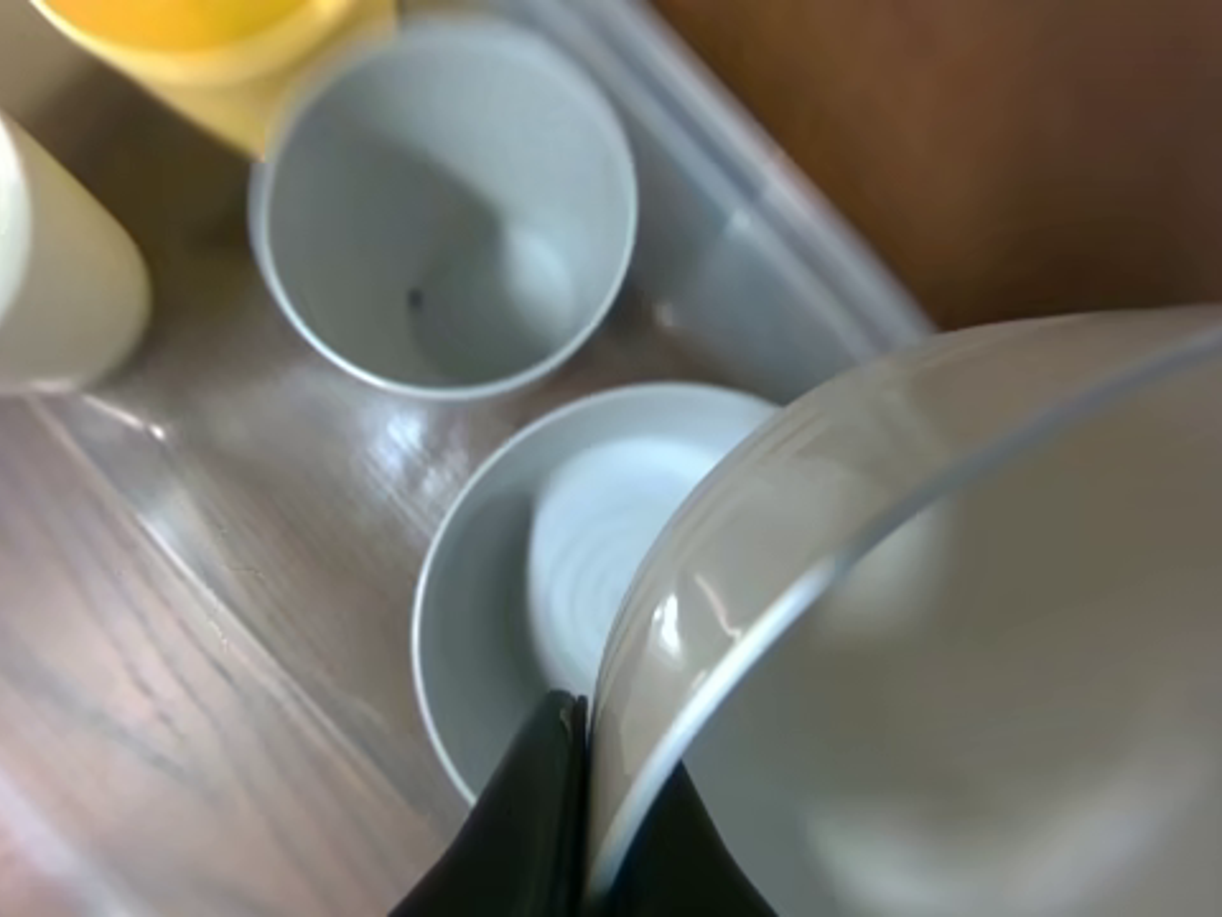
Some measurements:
Input: Say the depth of the white cup at 446,177.
Output: 8.0 inches
Input: From this photo, how wide is the white cup at 446,177?
Output: 3.0 inches
